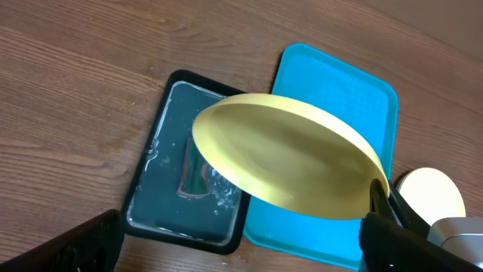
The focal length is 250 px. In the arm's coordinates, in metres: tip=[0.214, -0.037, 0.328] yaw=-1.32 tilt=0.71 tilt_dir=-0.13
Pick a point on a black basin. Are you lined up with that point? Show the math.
Black basin: pixel (163, 188)
Spot straight below the gripper: (180, 194)
Offset right in the picture ≈ -0.027 m
Offset up in the picture ≈ 0.010 m
Picture right, in the arm's axes = (cos(yaw), sin(yaw)) = (cos(-1.32), sin(-1.32)) = (0.248, -0.969)
Picture up, in the arm's axes = (-sin(yaw), cos(yaw)) = (0.969, 0.248)
Move = offset right × picture right + offset up × picture up = -0.027 × (0.248, -0.969) + 0.010 × (0.969, 0.248) = (0.003, 0.029) m
Target = tip + move = (0.214, -0.037) + (0.003, 0.029) = (0.217, -0.008) m
Distance to move = √(0.003² + 0.029²) = 0.029 m
Lined up (within 0.02 m)? 0.029 ≥ 0.02, so no
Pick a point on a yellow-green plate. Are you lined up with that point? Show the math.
Yellow-green plate: pixel (287, 154)
Spot straight below the gripper: (180, 194)
Offset right in the picture ≈ 0.087 m
Offset up in the picture ≈ 0.046 m
Picture right, in the arm's axes = (cos(yaw), sin(yaw)) = (cos(-1.32), sin(-1.32)) = (0.248, -0.969)
Picture up, in the arm's axes = (-sin(yaw), cos(yaw)) = (0.969, 0.248)
Move = offset right × picture right + offset up × picture up = 0.087 × (0.248, -0.969) + 0.046 × (0.969, 0.248) = (0.066, -0.073) m
Target = tip + move = (0.214, -0.037) + (0.066, -0.073) = (0.280, -0.110) m
Distance to move = √(0.066² + (-0.073)²) = 0.098 m
Lined up (within 0.02 m)? 0.098 ≥ 0.02, so no
